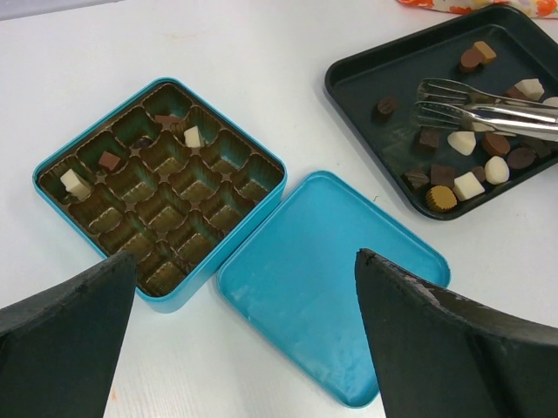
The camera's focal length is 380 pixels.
Should a person facing the camera turn right to look at the black tray seen at column 383, row 73?
Answer:
no
Does dragging the black tray seen at column 383, row 73 rightward take it away from the middle of the image?
Answer:
yes
